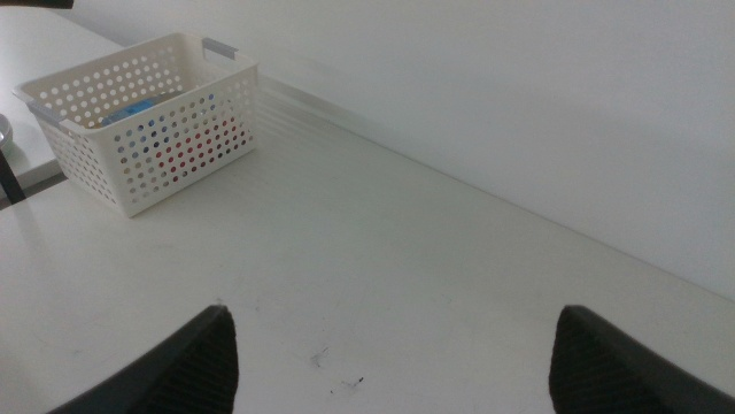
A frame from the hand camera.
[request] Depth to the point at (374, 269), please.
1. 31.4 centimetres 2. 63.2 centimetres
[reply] 2. 63.2 centimetres
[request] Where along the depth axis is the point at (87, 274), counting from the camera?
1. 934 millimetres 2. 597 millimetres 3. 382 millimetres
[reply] 2. 597 millimetres
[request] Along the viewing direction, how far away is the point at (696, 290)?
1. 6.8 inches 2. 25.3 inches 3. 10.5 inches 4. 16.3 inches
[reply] 2. 25.3 inches
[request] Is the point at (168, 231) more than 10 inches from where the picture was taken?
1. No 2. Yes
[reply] 2. Yes
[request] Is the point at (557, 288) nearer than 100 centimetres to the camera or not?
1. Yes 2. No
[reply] 1. Yes
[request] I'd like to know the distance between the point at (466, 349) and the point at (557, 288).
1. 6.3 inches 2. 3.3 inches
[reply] 1. 6.3 inches
